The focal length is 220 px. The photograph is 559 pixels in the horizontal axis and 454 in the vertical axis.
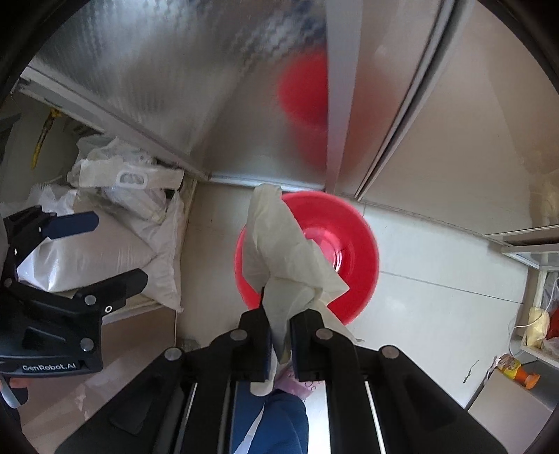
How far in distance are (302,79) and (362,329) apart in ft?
1.751

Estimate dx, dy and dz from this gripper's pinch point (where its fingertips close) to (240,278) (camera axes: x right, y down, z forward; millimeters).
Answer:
(-60, 22, 176)

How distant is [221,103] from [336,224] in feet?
0.970

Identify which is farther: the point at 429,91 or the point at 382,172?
the point at 382,172

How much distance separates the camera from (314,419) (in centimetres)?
48.3

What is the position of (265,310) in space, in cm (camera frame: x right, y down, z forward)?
(-0.8, 3.4, 9.7)

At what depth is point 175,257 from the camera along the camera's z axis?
0.462 meters

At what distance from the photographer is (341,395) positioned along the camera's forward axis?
0.155ft

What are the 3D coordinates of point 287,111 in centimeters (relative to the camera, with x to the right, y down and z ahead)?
(0.6, -12.7, 18.8)

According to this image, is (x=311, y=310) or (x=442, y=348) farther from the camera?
(x=442, y=348)

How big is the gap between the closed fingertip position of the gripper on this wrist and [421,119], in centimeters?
18.1

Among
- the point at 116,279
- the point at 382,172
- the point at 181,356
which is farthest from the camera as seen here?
the point at 382,172

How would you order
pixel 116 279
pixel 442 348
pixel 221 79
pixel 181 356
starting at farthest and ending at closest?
pixel 442 348 → pixel 221 79 → pixel 116 279 → pixel 181 356

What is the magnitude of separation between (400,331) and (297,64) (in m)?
0.593

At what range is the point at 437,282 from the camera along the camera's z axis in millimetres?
452

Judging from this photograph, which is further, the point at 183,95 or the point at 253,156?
the point at 253,156

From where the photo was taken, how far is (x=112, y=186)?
33.2cm

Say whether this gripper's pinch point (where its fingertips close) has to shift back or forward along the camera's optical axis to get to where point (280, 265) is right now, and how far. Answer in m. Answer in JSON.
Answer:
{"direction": "back", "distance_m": 0.029}

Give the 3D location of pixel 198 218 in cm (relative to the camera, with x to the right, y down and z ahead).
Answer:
(-23.8, -5.8, 58.8)

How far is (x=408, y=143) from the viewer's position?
176mm

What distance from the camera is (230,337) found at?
76 millimetres

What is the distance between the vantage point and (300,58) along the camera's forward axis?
0.110 meters

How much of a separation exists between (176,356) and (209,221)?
0.551m

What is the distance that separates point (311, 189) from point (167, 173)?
321 mm

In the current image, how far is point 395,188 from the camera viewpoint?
0.320m

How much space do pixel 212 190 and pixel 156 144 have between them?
28.1 centimetres

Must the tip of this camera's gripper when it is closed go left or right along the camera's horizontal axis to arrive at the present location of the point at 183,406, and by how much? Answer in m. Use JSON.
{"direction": "left", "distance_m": 0.034}
